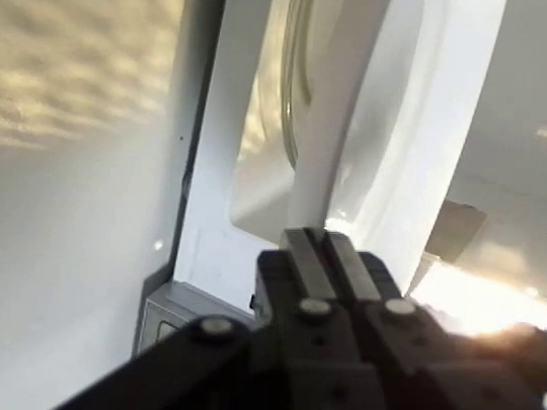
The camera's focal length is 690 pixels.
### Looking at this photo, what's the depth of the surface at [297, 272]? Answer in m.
0.147

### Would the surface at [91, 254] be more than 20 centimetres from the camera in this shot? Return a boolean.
true

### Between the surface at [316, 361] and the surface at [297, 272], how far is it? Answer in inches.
1.5

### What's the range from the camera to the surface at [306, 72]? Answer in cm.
42.0

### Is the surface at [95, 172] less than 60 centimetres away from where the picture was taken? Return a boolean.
true

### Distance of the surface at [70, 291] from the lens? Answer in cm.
35.9

